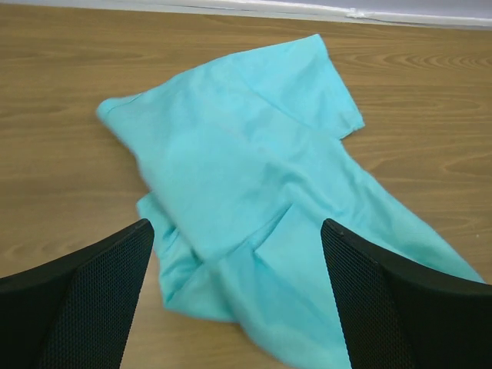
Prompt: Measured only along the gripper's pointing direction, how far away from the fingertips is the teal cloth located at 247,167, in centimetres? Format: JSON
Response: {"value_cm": 14.7}

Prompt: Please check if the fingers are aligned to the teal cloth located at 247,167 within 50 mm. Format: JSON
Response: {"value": false}

